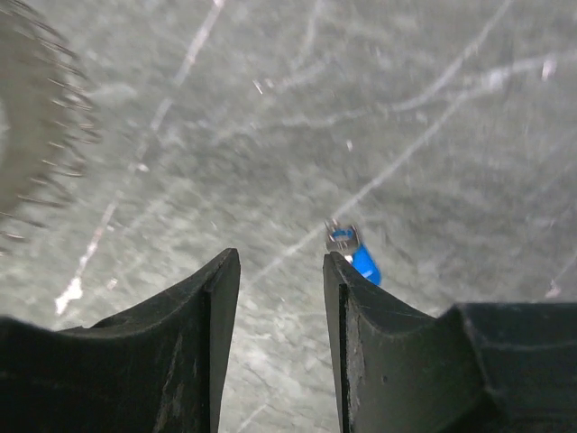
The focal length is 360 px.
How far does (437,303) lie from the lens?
0.239 m

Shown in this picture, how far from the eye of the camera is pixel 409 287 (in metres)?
0.244

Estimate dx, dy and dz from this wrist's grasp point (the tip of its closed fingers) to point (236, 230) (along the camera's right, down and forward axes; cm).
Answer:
(-4.3, -0.4, 12.9)

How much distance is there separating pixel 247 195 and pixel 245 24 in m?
0.146

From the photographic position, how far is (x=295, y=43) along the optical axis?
28.5 cm

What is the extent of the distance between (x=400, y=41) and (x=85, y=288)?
329mm

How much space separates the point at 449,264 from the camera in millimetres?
240

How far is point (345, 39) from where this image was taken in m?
0.275

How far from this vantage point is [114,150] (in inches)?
12.41

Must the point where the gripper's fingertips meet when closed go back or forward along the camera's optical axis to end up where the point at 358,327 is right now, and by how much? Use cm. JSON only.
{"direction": "back", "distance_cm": 7.0}

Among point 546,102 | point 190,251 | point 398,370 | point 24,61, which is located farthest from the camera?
point 24,61

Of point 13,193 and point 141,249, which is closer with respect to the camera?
point 141,249

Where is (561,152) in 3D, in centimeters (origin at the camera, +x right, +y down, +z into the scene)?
(17.5, -4.1, 23.1)

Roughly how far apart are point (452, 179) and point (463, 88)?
0.215ft

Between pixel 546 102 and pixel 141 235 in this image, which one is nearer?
pixel 546 102

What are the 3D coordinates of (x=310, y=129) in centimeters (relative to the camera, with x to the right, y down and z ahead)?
(1.2, -6.5, 27.4)

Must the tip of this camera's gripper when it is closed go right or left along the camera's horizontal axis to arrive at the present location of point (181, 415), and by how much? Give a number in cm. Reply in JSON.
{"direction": "left", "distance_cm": 2.2}

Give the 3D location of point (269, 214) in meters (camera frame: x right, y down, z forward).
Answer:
(-0.020, 0.000, 0.274)

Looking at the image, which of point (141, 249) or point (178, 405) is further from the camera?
point (141, 249)

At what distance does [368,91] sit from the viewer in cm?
26.6

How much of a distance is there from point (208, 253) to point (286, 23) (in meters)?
0.196

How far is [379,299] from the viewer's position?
9.1cm

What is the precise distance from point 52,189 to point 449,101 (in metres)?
0.349

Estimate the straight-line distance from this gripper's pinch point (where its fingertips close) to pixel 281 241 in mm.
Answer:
120

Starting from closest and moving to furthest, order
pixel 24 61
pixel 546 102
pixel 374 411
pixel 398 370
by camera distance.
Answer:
1. pixel 398 370
2. pixel 374 411
3. pixel 546 102
4. pixel 24 61

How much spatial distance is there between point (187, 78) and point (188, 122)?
0.132ft

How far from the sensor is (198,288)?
3.87 inches
